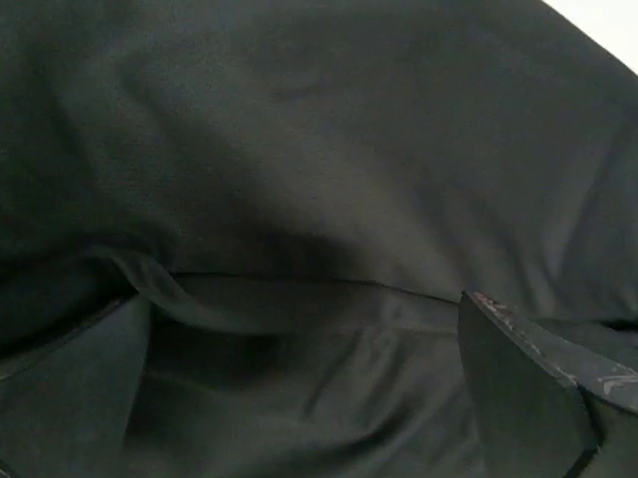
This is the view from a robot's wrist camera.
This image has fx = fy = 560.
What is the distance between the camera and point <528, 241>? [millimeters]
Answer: 243 mm
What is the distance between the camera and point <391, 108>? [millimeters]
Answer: 176 mm
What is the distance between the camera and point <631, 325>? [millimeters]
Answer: 334 mm
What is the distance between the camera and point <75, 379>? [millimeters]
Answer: 107 mm
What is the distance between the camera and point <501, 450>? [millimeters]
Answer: 112 mm
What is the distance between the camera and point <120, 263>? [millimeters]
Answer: 140 mm
